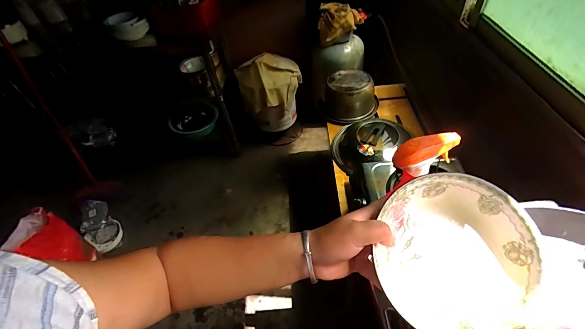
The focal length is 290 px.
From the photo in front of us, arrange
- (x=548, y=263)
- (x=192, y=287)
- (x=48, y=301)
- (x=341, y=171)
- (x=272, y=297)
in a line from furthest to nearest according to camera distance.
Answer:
(x=272, y=297), (x=341, y=171), (x=548, y=263), (x=192, y=287), (x=48, y=301)

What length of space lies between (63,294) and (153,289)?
12.9cm

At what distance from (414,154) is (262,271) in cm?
25.3

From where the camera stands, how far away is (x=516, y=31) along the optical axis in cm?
82.4

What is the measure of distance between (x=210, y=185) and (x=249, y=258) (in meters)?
1.436

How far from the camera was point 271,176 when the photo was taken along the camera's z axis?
5.757 ft

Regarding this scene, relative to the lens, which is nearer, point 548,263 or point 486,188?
point 486,188

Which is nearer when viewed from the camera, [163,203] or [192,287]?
[192,287]

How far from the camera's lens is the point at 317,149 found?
182.0 cm

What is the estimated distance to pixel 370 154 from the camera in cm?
110.7

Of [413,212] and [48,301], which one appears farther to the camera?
[413,212]

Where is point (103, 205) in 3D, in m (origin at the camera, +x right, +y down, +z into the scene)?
(-0.925, 0.199, 1.444)

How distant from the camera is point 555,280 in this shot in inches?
16.80

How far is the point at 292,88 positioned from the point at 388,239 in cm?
147.0

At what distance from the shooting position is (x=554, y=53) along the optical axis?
72.1 cm

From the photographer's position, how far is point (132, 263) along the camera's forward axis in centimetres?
32.1

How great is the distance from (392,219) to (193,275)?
0.236 meters

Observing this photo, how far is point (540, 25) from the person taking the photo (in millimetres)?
753

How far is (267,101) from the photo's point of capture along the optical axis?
1567mm

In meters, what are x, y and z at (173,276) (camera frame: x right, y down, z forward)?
(-0.135, 0.127, 0.335)

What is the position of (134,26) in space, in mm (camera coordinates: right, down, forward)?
(-668, -587, 1250)

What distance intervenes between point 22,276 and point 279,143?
5.820ft

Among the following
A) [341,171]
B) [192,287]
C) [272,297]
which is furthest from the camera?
[272,297]
